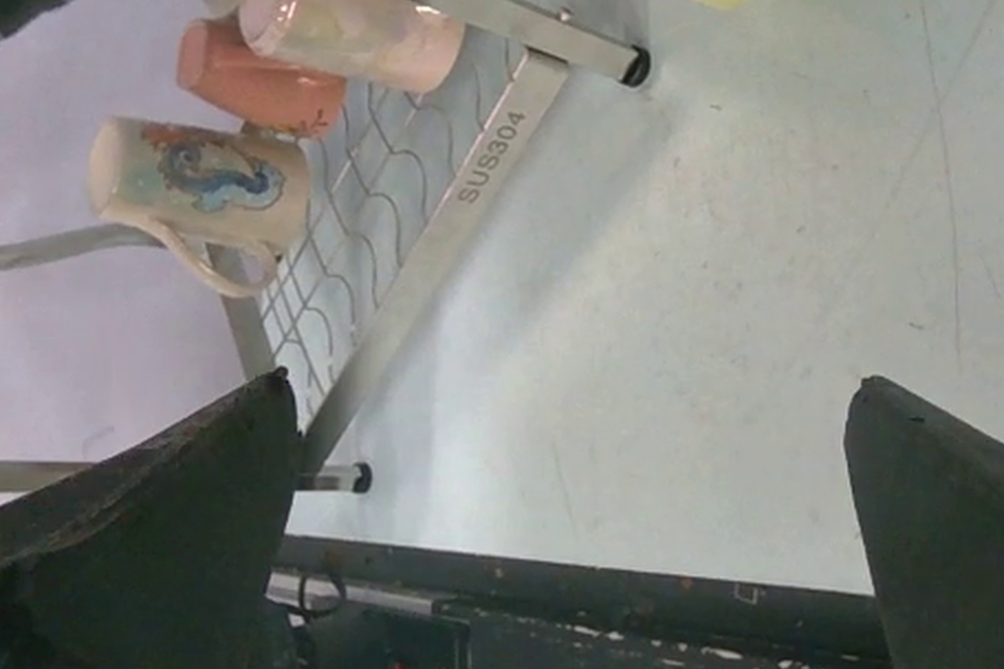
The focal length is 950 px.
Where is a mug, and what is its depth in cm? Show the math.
Location: (205, 185)
Opposite edges: (91, 197), (305, 222)
Apparent span = √((305 − 91)² + (222 − 197)²) = 215 px
Actual span ≈ 14.9 cm
Depth = focal length × actual span ÷ apparent span = 950 × 14.9 ÷ 215 = 65.8 cm
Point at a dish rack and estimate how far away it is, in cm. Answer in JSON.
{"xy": [412, 163], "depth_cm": 63.4}
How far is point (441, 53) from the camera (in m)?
0.597
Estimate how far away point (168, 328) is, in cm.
91.0
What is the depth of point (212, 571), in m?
0.112
